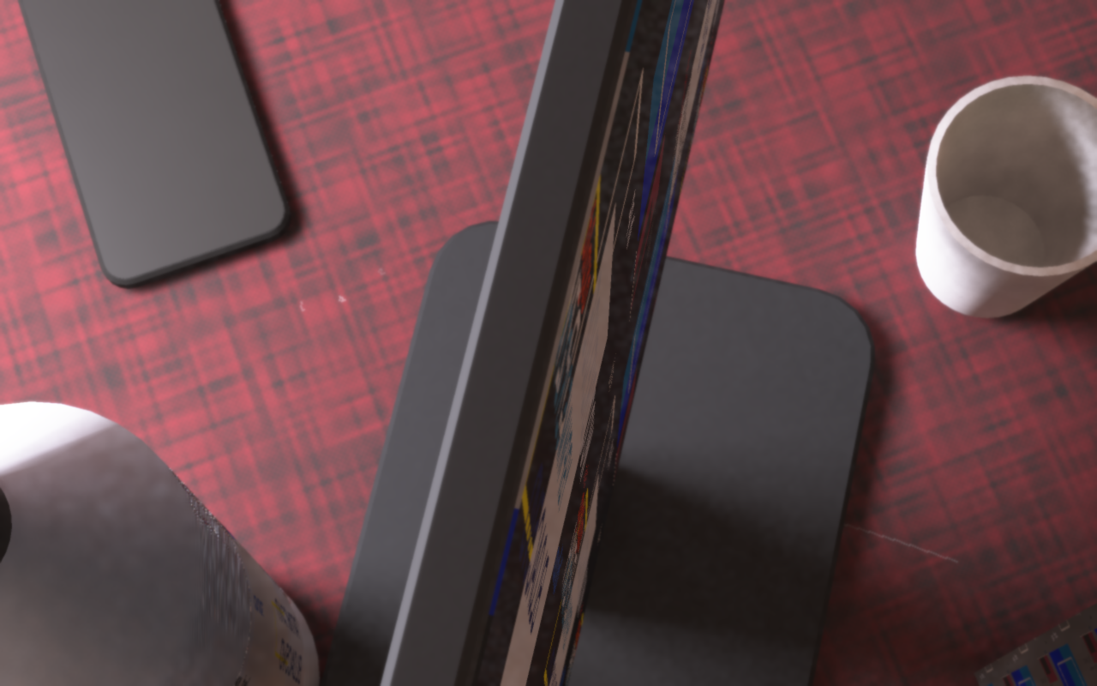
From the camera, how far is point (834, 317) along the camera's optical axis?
724mm

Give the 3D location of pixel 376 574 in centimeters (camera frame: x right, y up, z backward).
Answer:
(-6.2, -8.3, -69.9)

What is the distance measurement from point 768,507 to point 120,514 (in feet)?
1.010

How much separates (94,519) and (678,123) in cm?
16.1

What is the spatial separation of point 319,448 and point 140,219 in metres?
0.112

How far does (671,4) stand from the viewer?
283mm

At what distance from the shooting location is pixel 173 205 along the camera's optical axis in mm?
741

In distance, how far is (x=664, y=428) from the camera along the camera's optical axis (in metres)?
0.713

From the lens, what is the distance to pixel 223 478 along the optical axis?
2.362 feet

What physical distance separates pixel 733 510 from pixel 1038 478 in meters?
0.115

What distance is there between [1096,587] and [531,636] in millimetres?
469

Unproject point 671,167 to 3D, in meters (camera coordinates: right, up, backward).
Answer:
(0.028, 0.040, -0.445)

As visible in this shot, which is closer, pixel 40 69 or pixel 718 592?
pixel 718 592

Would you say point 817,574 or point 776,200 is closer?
point 817,574

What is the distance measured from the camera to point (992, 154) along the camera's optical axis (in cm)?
71.4

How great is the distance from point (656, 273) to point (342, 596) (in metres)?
0.242

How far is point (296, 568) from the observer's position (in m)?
0.710

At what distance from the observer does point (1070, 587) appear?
705 millimetres

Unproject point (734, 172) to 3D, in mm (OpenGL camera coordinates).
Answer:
(72, 66, -751)

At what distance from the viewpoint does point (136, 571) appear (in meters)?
0.455
